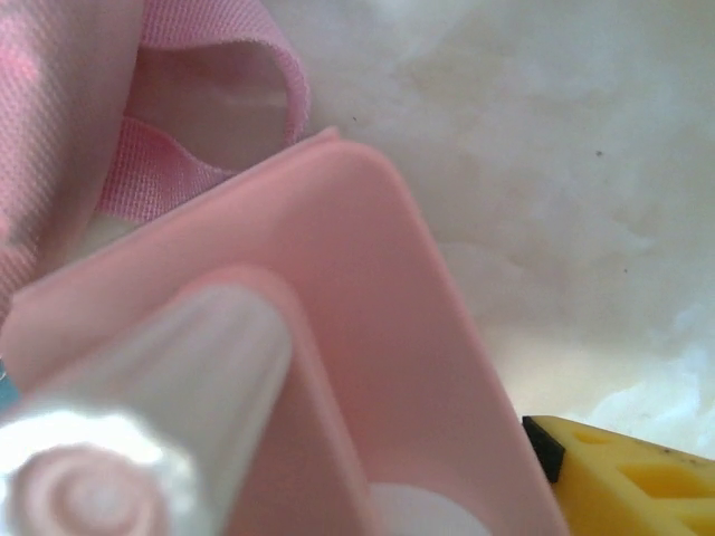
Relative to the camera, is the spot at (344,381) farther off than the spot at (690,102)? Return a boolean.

false

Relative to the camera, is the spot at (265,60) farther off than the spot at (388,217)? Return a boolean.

true

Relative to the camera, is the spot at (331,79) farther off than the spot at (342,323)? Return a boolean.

true

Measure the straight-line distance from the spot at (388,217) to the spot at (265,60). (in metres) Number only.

0.066

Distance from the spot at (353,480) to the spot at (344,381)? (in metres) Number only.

0.013

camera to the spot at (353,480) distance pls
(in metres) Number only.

0.057

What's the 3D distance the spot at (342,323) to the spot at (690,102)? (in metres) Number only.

0.106

